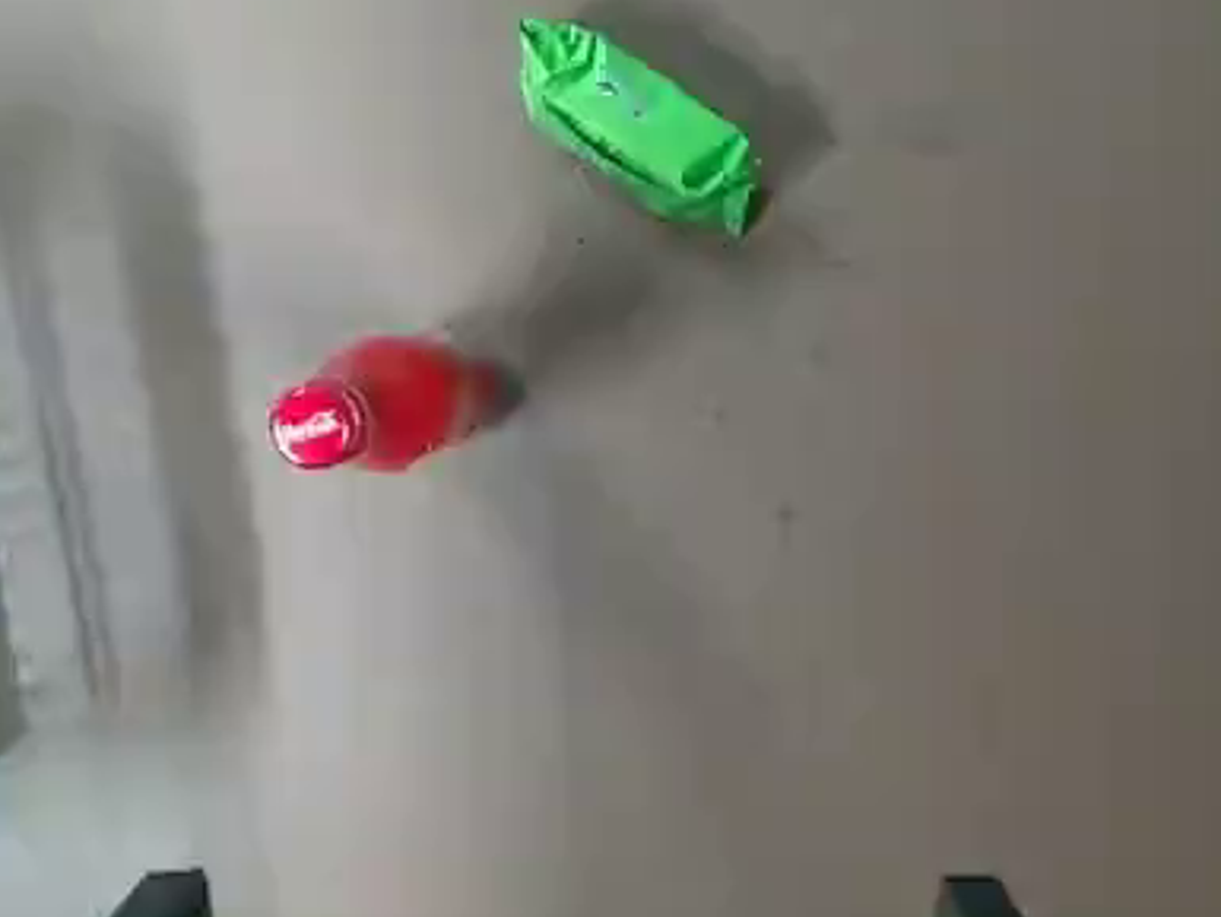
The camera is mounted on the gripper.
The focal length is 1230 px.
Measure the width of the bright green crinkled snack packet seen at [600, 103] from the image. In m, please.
~0.045 metres
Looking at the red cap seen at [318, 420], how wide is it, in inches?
~1.2 inches
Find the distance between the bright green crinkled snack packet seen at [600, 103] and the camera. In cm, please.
~50.2 centimetres
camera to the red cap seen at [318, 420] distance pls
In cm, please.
~39.0 centimetres
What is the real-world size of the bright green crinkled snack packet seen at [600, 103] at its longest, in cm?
~11.5 centimetres
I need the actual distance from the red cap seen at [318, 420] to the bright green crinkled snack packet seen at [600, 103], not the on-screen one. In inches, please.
~7.6 inches
